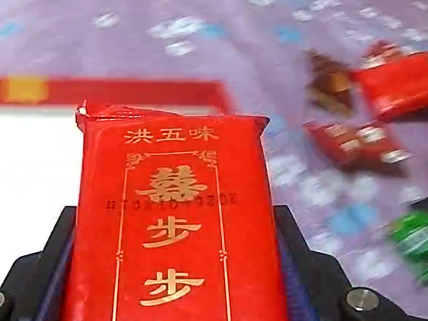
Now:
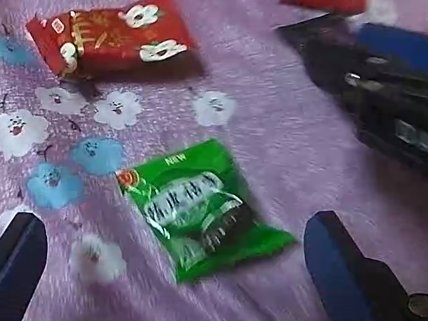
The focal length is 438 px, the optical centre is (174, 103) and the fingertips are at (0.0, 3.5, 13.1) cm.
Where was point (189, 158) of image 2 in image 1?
[414, 219]
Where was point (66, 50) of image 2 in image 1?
[347, 146]
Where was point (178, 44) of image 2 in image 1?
[402, 154]
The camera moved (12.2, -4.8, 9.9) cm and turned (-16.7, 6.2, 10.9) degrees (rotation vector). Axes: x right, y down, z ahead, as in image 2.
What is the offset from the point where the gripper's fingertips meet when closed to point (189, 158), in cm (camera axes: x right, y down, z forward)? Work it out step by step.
Same point in image 1: (414, 219)
Lens distortion: too large to triangulate
Depth ≈ 15.8 cm
Right of the camera = (x − centre x) × depth ÷ focal length = (189 − 174) × 15.8 ÷ 438 = 0.5 cm
Down from the camera = (y − centre y) × depth ÷ focal length = (158 − 103) × 15.8 ÷ 438 = 2.0 cm
Offset = (right, down, depth) − fingertips = (0.5, 2.0, 15.8) − (0.0, 3.5, 13.1) = (0.5, -1.5, 2.7) cm
Between the fingers? no
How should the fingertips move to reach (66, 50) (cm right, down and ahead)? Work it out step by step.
Same point in image 1: (347, 146)
Lens distortion: too large to triangulate
Depth ≈ 17.1 cm
Right of the camera = (x − centre x) × depth ÷ focal length = (66 − 174) × 17.1 ÷ 438 = -4.2 cm
Down from the camera = (y − centre y) × depth ÷ focal length = (50 − 103) × 17.1 ÷ 438 = -2.1 cm
Offset = (right, down, depth) − fingertips = (-4.2, -2.1, 17.1) − (0.0, 3.5, 13.1) = (-4.2, -5.6, 4.0) cm
Between the fingers? no
